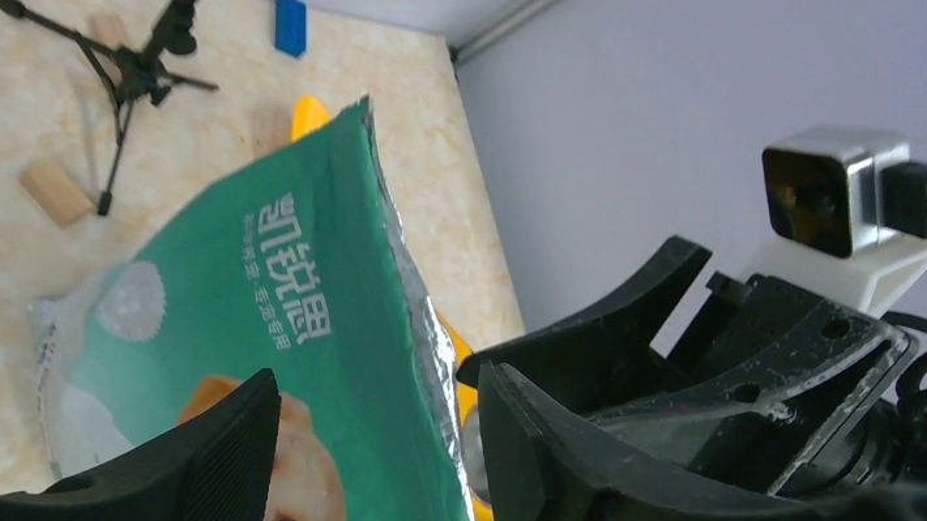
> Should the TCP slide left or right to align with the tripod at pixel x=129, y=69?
left
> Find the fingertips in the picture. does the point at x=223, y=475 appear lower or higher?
lower
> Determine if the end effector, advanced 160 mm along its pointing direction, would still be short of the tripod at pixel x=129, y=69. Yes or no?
yes
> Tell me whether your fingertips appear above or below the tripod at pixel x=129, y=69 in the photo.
below
